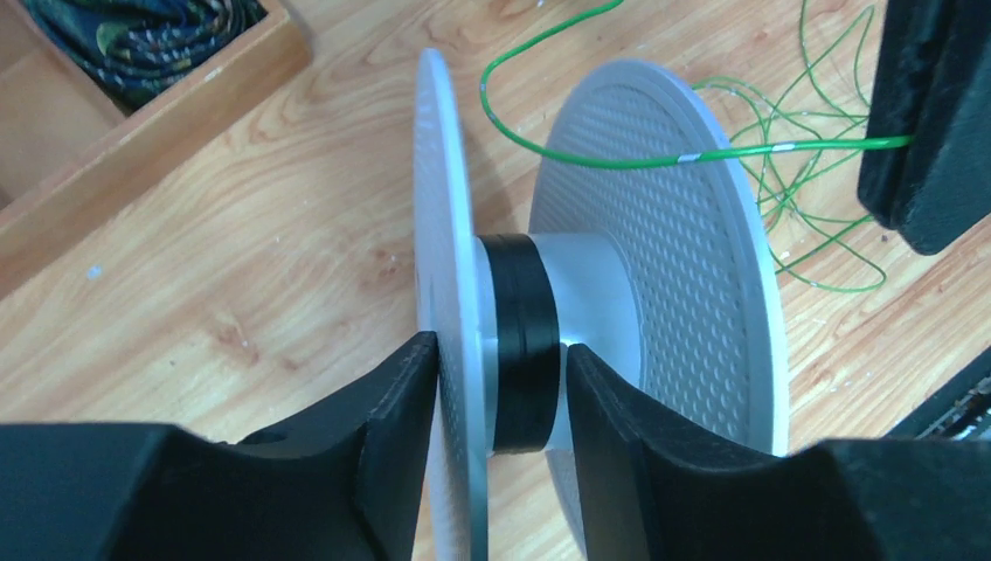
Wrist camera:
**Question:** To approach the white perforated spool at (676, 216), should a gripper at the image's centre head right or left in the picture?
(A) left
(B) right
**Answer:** (B) right

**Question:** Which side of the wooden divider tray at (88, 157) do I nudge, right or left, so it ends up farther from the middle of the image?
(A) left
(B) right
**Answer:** (B) right

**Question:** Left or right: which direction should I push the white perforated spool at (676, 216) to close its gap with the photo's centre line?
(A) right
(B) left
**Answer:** (B) left

